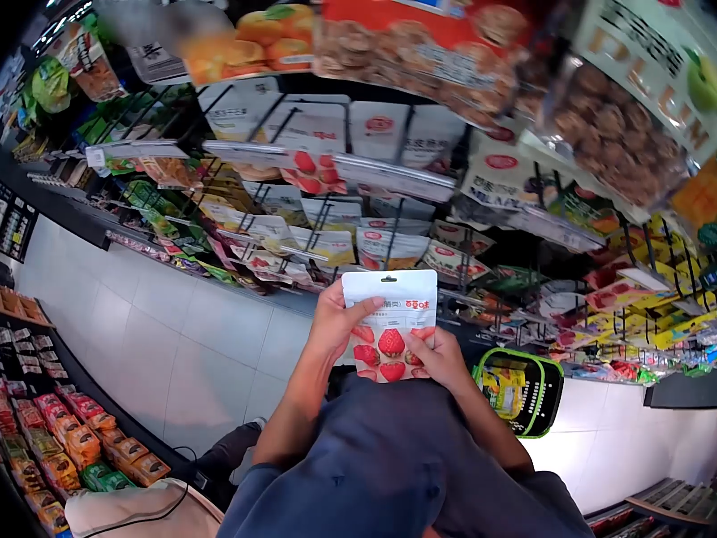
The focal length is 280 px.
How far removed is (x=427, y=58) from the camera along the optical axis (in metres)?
0.14

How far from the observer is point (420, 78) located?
16.2cm

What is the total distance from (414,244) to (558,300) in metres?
0.41

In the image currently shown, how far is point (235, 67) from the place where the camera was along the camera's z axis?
183 millimetres

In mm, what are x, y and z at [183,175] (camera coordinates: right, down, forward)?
(-371, -195, 471)

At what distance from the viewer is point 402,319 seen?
0.40m

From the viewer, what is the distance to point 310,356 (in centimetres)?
37.2

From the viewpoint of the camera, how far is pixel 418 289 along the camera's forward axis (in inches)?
14.90

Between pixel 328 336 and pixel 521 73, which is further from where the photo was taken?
pixel 328 336

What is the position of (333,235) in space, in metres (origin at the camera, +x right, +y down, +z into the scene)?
(-0.054, -0.072, 0.596)

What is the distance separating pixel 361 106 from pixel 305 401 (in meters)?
0.42

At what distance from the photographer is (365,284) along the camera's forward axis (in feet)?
1.28

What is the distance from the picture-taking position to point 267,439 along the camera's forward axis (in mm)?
346

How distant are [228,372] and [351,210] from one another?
1.29 meters

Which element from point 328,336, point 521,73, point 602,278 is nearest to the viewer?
point 521,73

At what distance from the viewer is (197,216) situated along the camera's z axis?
856 millimetres

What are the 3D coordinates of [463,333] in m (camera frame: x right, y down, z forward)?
(0.410, 0.256, 1.011)

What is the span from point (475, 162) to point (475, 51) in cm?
23.3

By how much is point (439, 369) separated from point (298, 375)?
0.21 meters

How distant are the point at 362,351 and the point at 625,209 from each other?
1.358 feet

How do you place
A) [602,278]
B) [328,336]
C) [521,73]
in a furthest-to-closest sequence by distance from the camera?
[602,278] → [328,336] → [521,73]

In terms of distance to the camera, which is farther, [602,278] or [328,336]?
[602,278]
